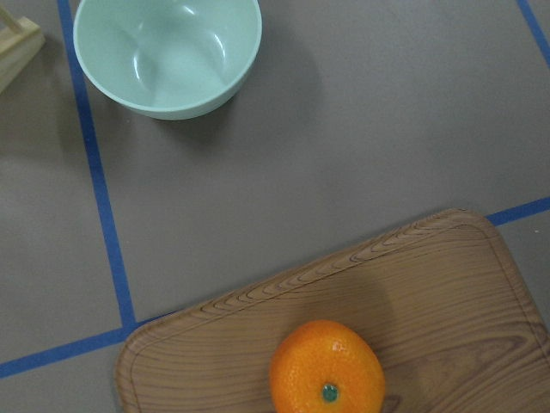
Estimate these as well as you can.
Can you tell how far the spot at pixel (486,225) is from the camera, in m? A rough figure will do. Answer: Roughly 0.30 metres
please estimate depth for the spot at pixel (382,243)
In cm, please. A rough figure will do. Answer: Roughly 30 centimetres
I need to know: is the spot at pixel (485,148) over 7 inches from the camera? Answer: Yes
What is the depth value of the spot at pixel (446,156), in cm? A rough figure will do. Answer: Roughly 33 centimetres
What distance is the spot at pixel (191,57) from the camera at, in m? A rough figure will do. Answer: Roughly 0.33 metres
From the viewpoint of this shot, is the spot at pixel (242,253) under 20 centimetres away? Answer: No
